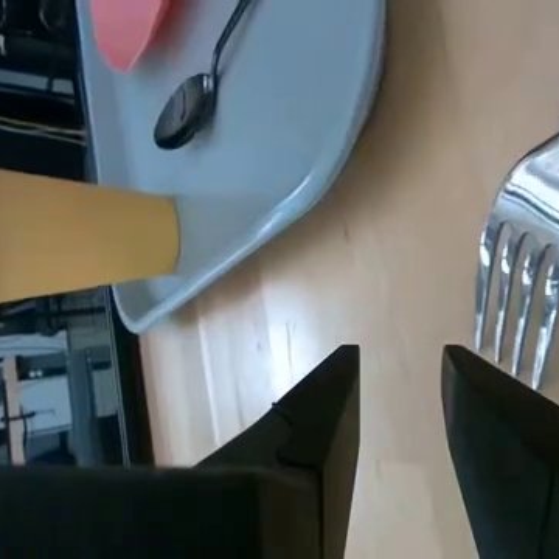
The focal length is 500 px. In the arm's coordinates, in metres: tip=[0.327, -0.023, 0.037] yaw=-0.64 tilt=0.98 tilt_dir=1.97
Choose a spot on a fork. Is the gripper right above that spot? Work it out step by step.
Fork: pixel (544, 207)
Spot straight below the gripper: (516, 362)
Gap right in the picture ≈ 0.019 m
Gap up in the picture ≈ 0.037 m
Picture right, in the arm's axes = (cos(yaw), sin(yaw)) = (cos(-0.64), sin(-0.64)) = (0.802, -0.597)
Picture up, in the arm's axes = (-sin(yaw), cos(yaw)) = (0.597, 0.802)
Move = gap right · picture right + gap up · picture up = 0.019 · (0.802, -0.597) + 0.037 · (0.597, 0.802) = (0.037, 0.018) m
Goal = tip + move = (0.327, -0.023) + (0.037, 0.018) = (0.364, -0.005) m
Distance to move = √(0.037² + 0.018²) = 0.041 m
Lined up (within 0.02 m)? 0.041 ≥ 0.02, so no
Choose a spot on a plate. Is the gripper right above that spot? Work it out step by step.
Plate: pixel (247, 177)
Spot straight below the gripper: (516, 362)
Gap right in the picture ≈ -0.152 m
Gap up in the picture ≈ 0.087 m
Picture right, in the arm's axes = (cos(yaw), sin(yaw)) = (cos(-0.64), sin(-0.64)) = (0.802, -0.597)
Picture up, in the arm's axes = (-sin(yaw), cos(yaw)) = (0.597, 0.802)
Move = gap right · picture right + gap up · picture up = -0.152 · (0.802, -0.597) + 0.087 · (0.597, 0.802) = (-0.070, 0.161) m
Goal = tip + move = (0.327, -0.023) + (-0.070, 0.161) = (0.257, 0.138) m
Distance to move = √((-0.070)² + 0.161²) = 0.176 m
Lined up (within 0.02 m)? 0.176 ≥ 0.02, so no
